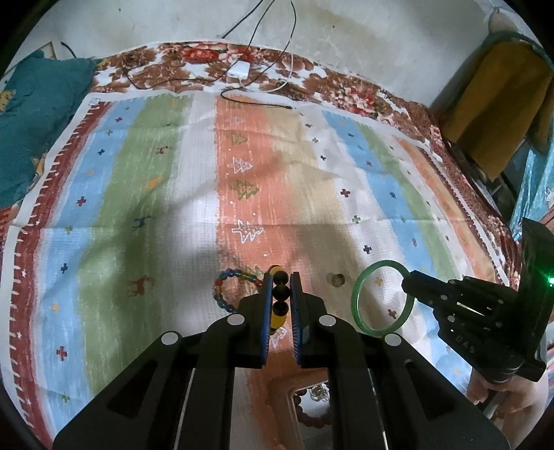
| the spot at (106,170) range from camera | 259 mm |
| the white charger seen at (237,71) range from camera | 550 mm |
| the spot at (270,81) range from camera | 577 mm |
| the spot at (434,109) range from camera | 965 mm |
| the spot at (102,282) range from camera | 180 mm |
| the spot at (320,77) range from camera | 672 mm |
